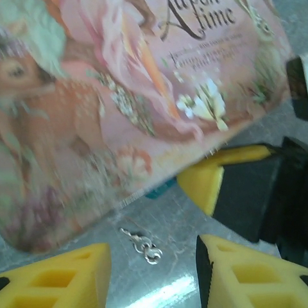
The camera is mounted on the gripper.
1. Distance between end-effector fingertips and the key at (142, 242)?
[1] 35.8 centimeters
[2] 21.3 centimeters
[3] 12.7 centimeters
3
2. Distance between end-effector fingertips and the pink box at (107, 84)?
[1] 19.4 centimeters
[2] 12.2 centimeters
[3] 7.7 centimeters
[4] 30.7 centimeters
3
